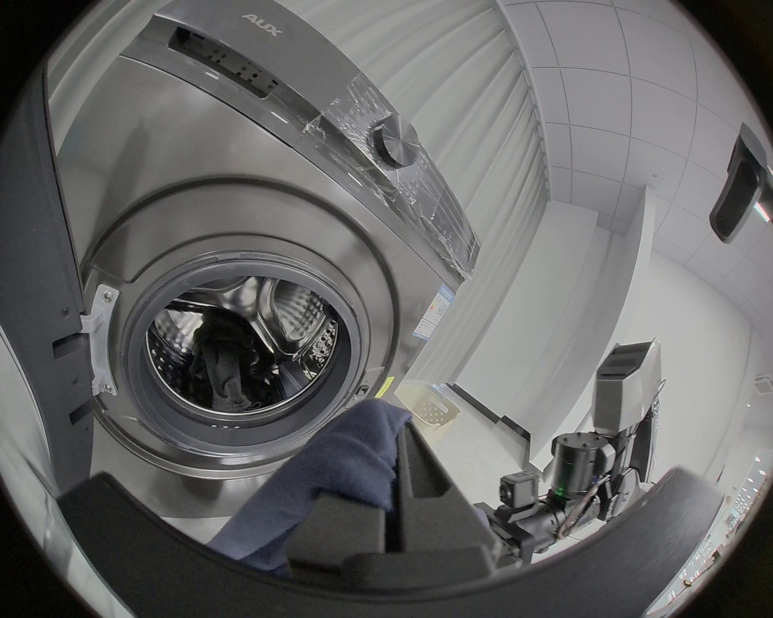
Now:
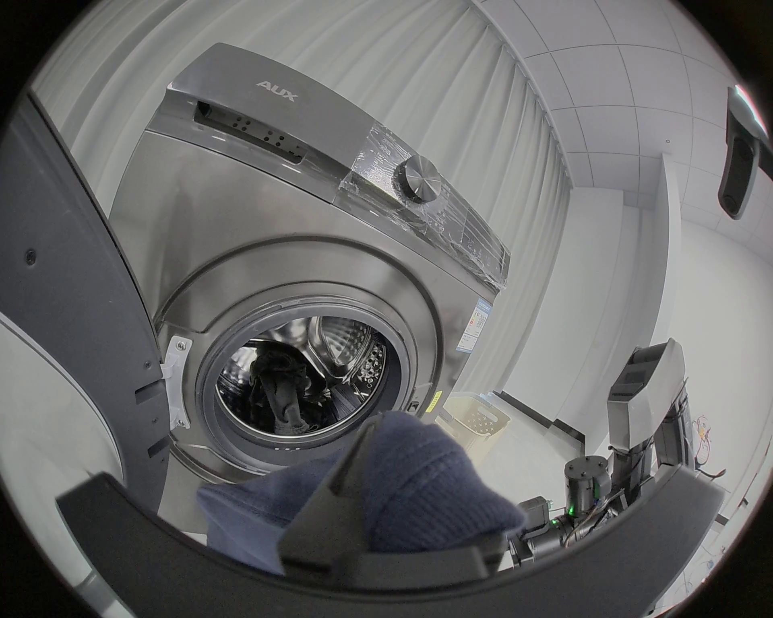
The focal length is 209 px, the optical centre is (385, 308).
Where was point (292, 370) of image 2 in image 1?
[237, 341]
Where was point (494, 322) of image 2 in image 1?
[454, 313]
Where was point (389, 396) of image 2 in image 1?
[337, 377]
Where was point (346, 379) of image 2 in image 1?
[296, 357]
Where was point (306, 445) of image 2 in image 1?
[246, 424]
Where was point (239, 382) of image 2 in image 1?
[182, 350]
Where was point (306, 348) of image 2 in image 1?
[255, 319]
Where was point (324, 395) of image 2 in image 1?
[272, 372]
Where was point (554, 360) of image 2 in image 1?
[507, 360]
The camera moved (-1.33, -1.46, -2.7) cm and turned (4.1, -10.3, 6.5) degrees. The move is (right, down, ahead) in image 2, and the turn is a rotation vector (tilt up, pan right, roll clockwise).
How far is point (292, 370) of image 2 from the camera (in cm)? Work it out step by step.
Match in image 1: (237, 341)
Lens distortion: too large to triangulate
Estimated depth: about 47.1 cm
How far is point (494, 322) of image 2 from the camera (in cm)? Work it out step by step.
Match in image 1: (454, 313)
Lens distortion: too large to triangulate
Estimated depth: about 154.1 cm
